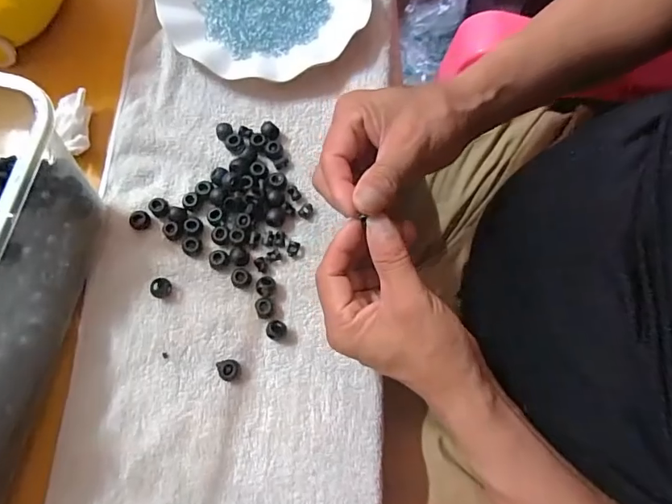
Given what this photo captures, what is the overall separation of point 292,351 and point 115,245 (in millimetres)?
162

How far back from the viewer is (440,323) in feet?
0.923

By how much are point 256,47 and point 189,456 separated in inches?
13.30

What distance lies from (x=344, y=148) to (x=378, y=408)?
7.51 inches

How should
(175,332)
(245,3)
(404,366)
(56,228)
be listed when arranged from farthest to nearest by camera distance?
(245,3) > (175,332) > (56,228) > (404,366)

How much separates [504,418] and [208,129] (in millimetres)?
313

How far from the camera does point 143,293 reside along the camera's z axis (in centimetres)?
35.5

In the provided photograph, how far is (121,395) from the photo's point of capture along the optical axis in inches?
13.31

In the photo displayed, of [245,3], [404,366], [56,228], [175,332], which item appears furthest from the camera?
[245,3]

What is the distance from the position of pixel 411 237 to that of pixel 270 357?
20.3cm

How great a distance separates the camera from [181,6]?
403mm

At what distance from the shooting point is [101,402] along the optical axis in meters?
0.336

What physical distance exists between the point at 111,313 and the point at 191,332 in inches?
2.49

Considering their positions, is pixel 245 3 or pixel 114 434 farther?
pixel 245 3

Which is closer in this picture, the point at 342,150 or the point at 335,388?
the point at 342,150

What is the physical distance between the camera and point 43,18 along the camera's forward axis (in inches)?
15.39

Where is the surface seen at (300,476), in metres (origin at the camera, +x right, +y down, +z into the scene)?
(-0.025, 0.159, 0.332)

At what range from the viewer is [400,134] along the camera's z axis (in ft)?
0.971

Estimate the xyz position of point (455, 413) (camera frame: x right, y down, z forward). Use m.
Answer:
(0.073, 0.099, 0.288)

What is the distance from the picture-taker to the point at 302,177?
38.4cm

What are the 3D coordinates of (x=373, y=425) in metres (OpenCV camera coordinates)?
(0.027, 0.126, 0.341)

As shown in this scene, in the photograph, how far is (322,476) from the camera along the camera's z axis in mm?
332

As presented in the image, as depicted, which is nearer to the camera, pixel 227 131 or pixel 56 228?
pixel 56 228
